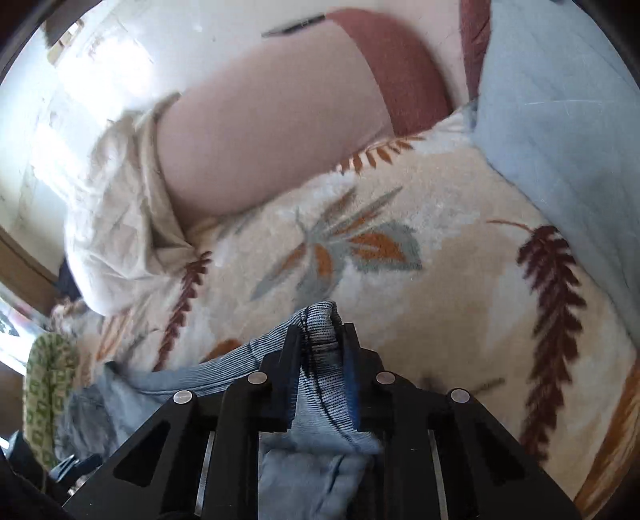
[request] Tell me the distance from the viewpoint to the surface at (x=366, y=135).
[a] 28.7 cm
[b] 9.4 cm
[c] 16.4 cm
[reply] [a] 28.7 cm
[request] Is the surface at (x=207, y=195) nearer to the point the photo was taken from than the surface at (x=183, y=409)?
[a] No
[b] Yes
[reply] [a] No
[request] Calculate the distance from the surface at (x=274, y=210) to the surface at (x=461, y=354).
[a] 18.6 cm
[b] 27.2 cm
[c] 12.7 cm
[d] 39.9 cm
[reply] [b] 27.2 cm
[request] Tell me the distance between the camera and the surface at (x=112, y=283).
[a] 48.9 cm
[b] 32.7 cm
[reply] [b] 32.7 cm
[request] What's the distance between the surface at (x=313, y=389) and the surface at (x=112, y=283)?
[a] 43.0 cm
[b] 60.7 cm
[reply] [a] 43.0 cm
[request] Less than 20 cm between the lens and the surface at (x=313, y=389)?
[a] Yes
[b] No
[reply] [a] Yes
